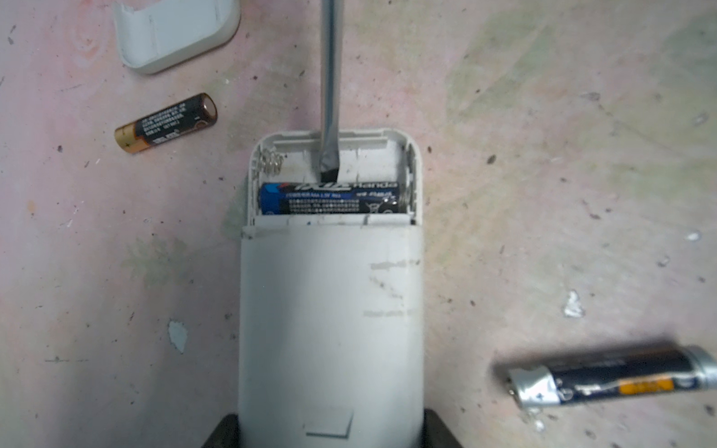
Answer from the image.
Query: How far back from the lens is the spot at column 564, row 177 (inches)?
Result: Close to 3.7 in.
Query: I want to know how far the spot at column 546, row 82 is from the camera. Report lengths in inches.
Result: 3.9 in.
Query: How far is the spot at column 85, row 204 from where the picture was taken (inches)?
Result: It's roughly 5.2 in from the lens.
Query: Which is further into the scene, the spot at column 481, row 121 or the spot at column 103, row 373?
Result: It would be the spot at column 103, row 373.
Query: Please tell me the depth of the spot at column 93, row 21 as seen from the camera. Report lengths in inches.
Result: Estimated at 5.4 in.
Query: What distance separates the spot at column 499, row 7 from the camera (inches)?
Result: It's 4.0 in away.
